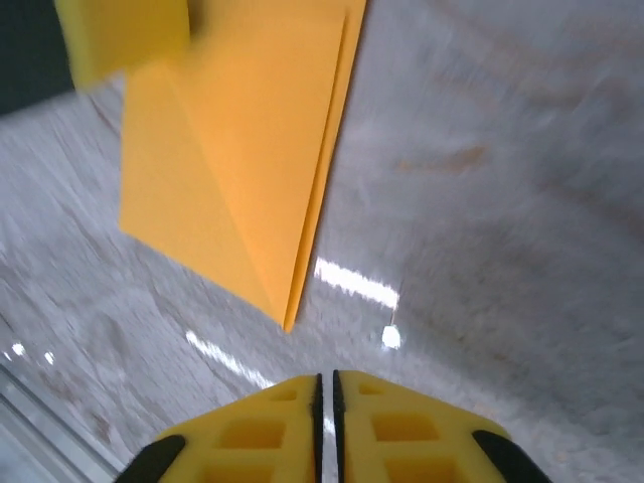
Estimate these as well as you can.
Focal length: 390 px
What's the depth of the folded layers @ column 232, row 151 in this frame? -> 12.8 centimetres
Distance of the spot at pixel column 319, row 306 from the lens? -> 12.4 centimetres
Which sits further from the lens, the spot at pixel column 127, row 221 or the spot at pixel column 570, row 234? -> The spot at pixel column 127, row 221
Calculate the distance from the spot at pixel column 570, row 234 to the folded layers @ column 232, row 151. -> 9.8 centimetres
